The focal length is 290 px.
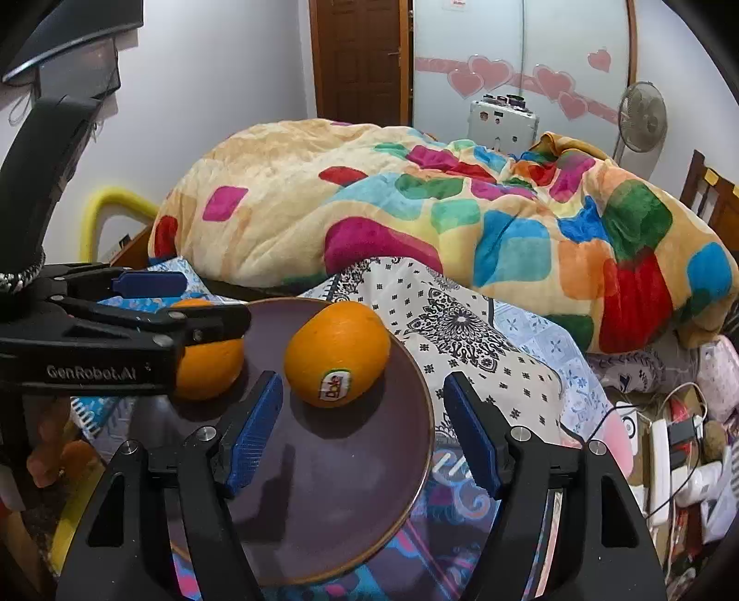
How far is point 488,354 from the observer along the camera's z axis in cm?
19.6

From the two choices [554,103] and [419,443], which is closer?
[419,443]

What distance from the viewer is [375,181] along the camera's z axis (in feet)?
1.393

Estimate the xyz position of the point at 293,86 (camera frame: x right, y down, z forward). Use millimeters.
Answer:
(-589, -1899, 1881)

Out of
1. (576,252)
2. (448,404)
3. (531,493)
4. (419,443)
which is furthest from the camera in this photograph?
(576,252)

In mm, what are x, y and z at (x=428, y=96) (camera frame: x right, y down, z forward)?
(428, -1338, 1425)

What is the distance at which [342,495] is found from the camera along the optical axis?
12.6 cm

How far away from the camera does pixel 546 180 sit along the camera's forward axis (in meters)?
0.637

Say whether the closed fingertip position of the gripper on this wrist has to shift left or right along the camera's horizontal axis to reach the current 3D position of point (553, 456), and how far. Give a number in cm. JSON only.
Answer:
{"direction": "right", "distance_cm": 5.6}

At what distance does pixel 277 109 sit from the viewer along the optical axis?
1828 mm

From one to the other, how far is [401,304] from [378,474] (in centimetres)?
18.3

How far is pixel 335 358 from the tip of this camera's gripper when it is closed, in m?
0.019

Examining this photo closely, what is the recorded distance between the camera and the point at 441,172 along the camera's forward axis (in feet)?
2.096

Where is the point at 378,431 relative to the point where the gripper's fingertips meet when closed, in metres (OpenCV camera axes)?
(0.008, 0.034, 0.023)

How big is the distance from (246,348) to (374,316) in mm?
103

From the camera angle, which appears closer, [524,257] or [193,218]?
[524,257]

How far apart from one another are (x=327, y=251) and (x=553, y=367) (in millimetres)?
331

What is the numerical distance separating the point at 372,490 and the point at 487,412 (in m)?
0.081

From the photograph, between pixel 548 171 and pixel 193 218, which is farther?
pixel 548 171

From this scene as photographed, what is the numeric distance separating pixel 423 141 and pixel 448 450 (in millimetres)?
871

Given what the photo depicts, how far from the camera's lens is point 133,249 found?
1.766 ft

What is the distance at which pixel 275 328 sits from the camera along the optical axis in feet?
0.681

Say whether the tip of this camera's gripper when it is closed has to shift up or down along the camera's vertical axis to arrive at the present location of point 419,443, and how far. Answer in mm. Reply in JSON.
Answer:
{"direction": "down", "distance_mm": 35}

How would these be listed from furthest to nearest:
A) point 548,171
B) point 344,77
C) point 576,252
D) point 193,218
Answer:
point 344,77 → point 548,171 → point 193,218 → point 576,252

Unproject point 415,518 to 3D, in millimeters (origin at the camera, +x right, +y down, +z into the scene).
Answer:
(29, 113, 120)

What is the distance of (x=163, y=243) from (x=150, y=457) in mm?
671

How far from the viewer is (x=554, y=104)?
1.113 metres
